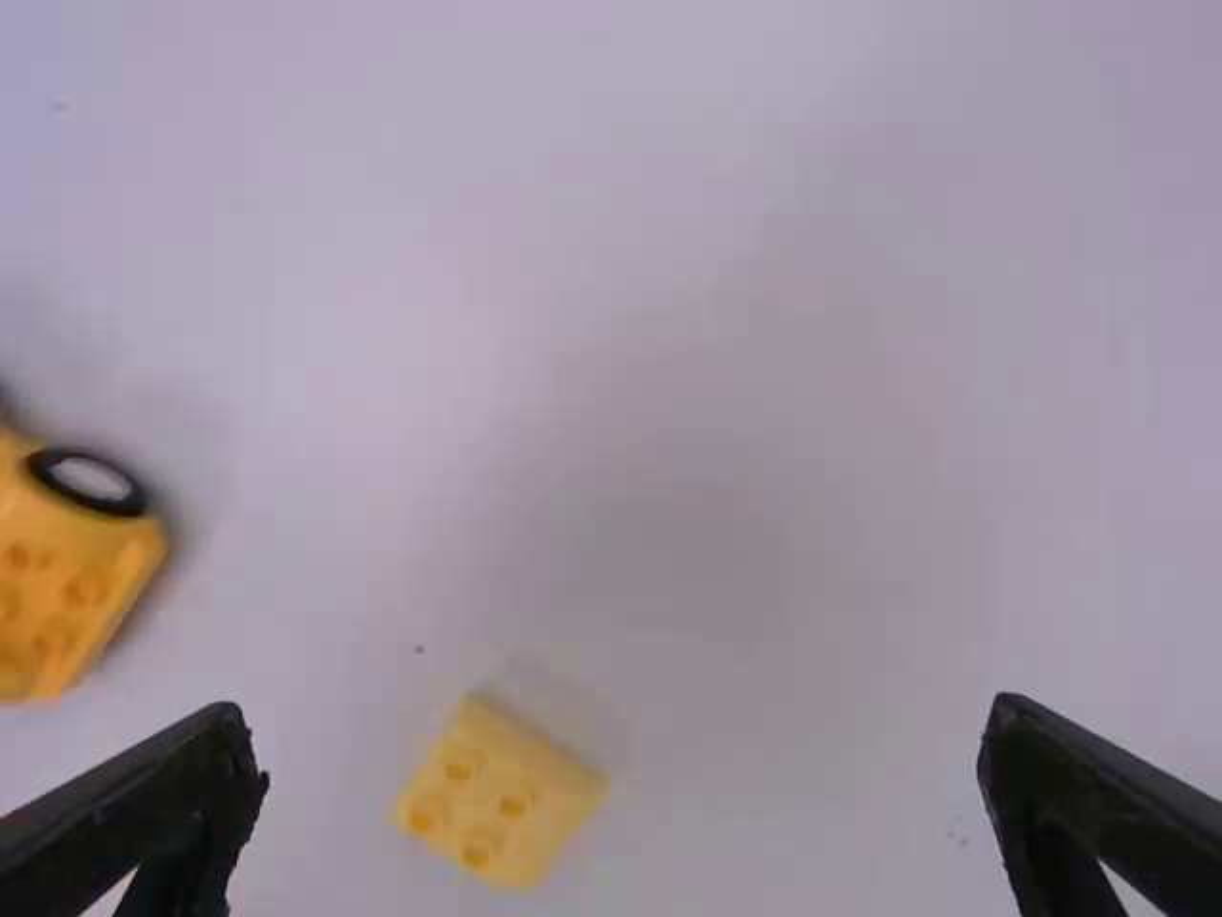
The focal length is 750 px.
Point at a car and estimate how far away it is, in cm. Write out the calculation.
Pixel: (83, 533)
Edges: (83, 449), (83, 675)
Span in pixels = 675 − 449 = 226 px
True span ≈ 5.8 cm
Depth = focal length × true span ÷ span in pixels = 750 × 5.8 ÷ 226 = 19.2 cm
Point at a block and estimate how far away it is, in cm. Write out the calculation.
Pixel: (499, 797)
Edges: (431, 753), (564, 843)
Span in pixels = √((564 − 431)² + (843 − 753)²) = 161 px
True span ≈ 4.2 cm
Depth = focal length × true span ÷ span in pixels = 750 × 4.2 ÷ 161 = 19.6 cm
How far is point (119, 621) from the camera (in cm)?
19.2
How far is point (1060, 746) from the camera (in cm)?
7.8
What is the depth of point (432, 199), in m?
0.191
